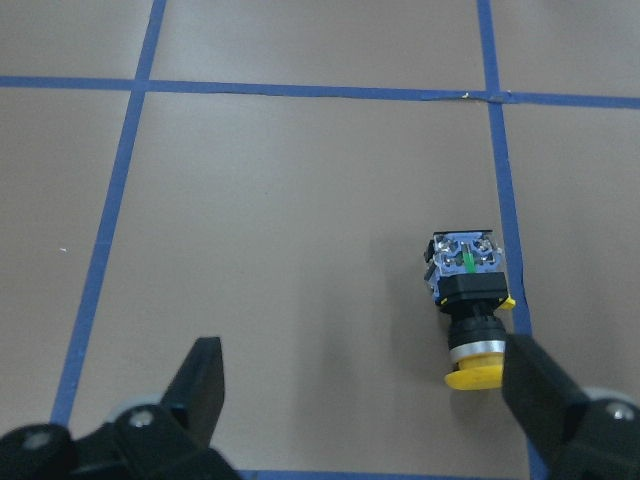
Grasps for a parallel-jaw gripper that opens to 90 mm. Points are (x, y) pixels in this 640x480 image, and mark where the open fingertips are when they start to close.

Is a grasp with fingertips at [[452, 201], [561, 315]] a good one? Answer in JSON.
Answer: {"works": false, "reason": "slips"}

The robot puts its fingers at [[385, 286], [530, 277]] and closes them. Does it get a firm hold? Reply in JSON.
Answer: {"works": true}

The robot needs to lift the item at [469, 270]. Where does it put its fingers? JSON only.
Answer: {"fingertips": [[409, 314], [527, 311]]}

